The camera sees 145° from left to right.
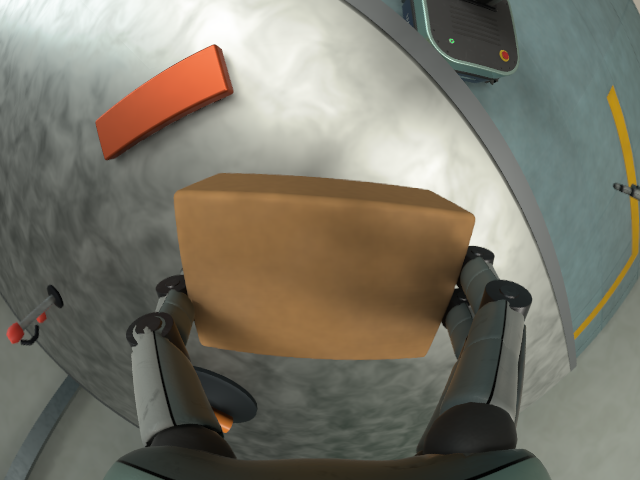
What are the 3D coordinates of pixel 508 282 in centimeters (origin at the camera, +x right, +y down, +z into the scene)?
(6.5, 1.5, 6.9)

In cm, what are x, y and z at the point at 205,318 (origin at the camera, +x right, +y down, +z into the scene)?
(-5.3, 3.6, 10.5)

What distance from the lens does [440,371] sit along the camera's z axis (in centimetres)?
32.9

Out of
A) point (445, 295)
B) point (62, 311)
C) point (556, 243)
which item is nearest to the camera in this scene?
point (445, 295)

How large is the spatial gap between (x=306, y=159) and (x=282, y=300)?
14.8cm

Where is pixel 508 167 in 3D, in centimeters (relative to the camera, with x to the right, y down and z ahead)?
(20.2, -7.8, 21.0)

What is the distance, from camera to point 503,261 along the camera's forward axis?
254 millimetres

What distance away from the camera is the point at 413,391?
348 mm

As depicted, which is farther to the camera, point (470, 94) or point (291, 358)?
point (291, 358)

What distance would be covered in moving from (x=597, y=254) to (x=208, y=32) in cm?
262.4

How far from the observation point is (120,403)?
433 millimetres

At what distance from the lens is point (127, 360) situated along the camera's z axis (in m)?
0.34

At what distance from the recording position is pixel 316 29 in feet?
0.55

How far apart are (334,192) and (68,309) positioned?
1.823ft

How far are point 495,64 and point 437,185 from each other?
2.825 feet

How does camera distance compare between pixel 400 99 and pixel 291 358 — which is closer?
pixel 400 99

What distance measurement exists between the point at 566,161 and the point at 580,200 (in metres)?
0.34

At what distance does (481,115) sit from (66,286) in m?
0.65

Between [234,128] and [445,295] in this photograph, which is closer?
[445,295]

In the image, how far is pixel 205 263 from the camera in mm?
93

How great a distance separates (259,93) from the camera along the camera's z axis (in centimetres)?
19.0

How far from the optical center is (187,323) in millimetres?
88

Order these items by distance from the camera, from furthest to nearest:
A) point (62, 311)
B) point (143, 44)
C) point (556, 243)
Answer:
point (556, 243) → point (62, 311) → point (143, 44)
